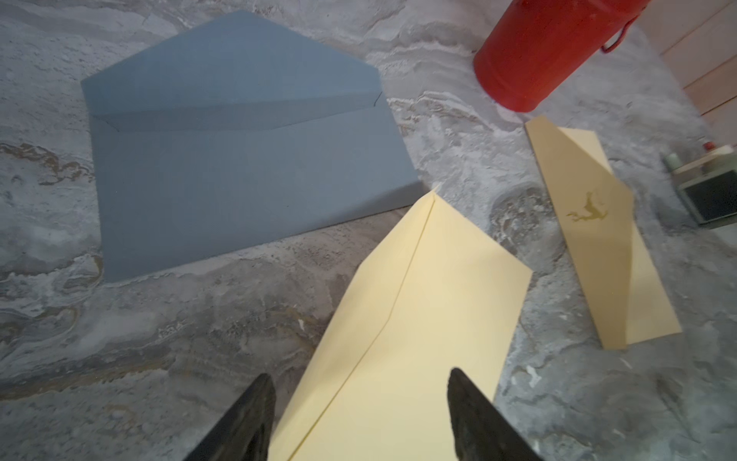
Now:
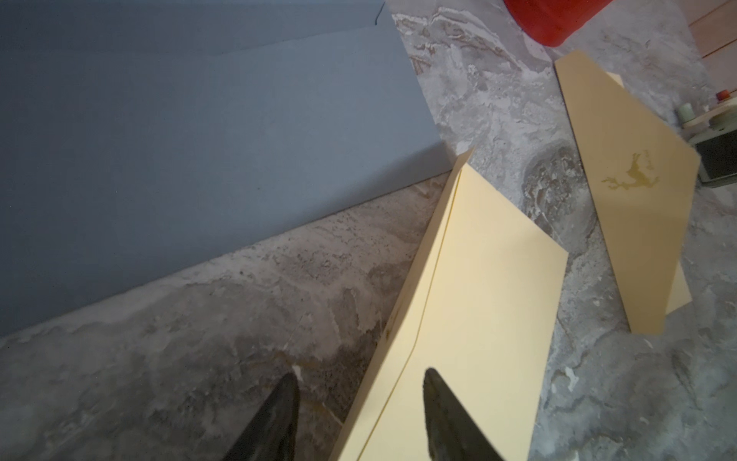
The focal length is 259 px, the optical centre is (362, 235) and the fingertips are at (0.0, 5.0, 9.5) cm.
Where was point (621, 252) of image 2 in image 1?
[588, 275]
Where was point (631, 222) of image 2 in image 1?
[593, 249]
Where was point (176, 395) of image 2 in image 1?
[227, 322]
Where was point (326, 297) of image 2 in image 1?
[324, 278]
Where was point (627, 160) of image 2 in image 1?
[583, 197]
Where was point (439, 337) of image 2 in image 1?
[407, 322]
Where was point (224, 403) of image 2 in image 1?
[253, 334]
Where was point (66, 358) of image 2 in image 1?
[175, 290]
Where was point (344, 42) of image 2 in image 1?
[351, 118]
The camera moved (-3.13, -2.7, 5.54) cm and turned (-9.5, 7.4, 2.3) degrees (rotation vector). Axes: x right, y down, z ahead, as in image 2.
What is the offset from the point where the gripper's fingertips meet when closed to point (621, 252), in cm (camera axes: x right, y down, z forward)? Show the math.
Match in image 1: (588, 275)
Lens distortion: small
Corrected for the turn = (588, 275) rotated by (9.5, -7.4, -2.3) degrees = (534, 222)
Parallax in x = 534 − 621 = -87 px
Pixels from centre = 534 − 362 = 172 px
Depth = (focal length × move right − pixels from centre × move ahead) / parallax = (259 × (-3.13) − 172 × 5.54) / (-87) = (-810.67 − 952.88) / (-87) = -1763.55 / (-87) = 20.3 cm
Right of the camera = (x − centre x) × depth / focal length = (621 − 362) × 20.3 / 259 = 20.3 cm
Down from the camera = (y − centre y) × depth / focal length = (252 − 235) × 20.3 / 259 = 1.3 cm
Offset = (right, down, depth) − fingertips = (20.3, 1.3, 20.3) − (0.0, 5.0, 9.5) = (20.3, -3.7, 10.8) cm
Between the fingers? no
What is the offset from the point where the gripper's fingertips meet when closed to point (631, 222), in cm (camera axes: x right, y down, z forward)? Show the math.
Match in image 1: (593, 249)
Lens distortion: small
Corrected for the turn = (593, 249) rotated by (9.5, -7.4, -2.3) degrees = (540, 199)
Parallax in x = 540 − 631 = -91 px
Pixels from centre = 540 − 362 = 178 px
Depth = (focal length × move right − pixels from centre × move ahead) / parallax = (259 × (-3.13) − 178 × 5.54) / (-91) = (-810.67 − 986.12) / (-91) = -1796.79 / (-91) = 19.7 cm
Right of the camera = (x − centre x) × depth / focal length = (631 − 362) × 19.7 / 259 = 20.5 cm
Down from the camera = (y − centre y) × depth / focal length = (222 − 235) × 19.7 / 259 = -1.0 cm
Offset = (right, down, depth) − fingertips = (20.5, -1.0, 19.7) − (0.0, 5.0, 9.5) = (20.5, -6.0, 10.2) cm
Between the fingers? no
